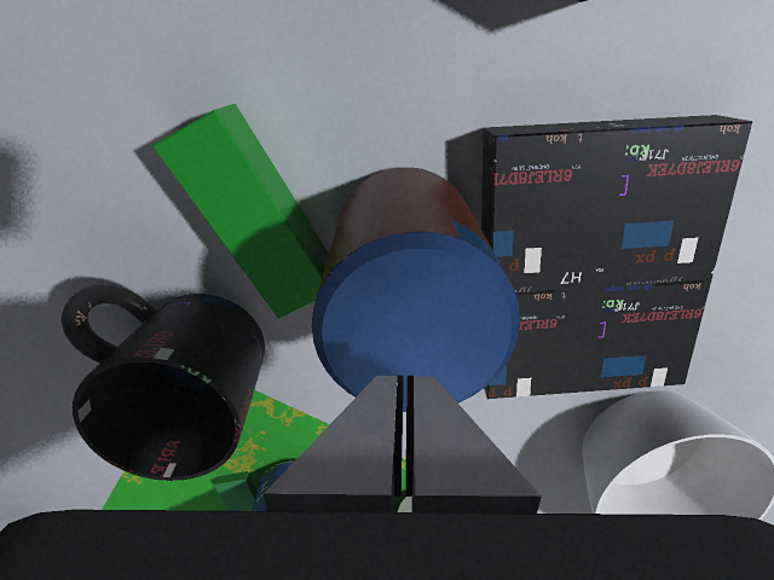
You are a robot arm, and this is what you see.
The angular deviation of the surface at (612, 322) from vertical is 90°.
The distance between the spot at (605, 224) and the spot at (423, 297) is 12.7 centimetres.
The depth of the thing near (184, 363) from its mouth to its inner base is 6.2 centimetres.
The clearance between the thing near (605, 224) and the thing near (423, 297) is 0.6 centimetres.
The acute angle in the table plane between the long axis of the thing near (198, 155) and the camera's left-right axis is 62°.
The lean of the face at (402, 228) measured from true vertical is 2°.
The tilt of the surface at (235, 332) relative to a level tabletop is 86°.
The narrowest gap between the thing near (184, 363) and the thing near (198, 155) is 2.6 centimetres.
